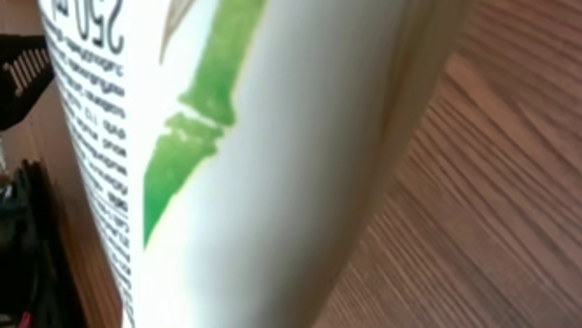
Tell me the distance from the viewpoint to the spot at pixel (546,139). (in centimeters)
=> 29.4 cm
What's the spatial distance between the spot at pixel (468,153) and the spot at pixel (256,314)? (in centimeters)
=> 26.8 cm
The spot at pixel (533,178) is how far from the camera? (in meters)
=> 0.294 m
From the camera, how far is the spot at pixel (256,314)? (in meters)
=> 0.067 m
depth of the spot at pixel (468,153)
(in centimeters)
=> 31.7 cm
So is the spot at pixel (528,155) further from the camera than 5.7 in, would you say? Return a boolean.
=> true
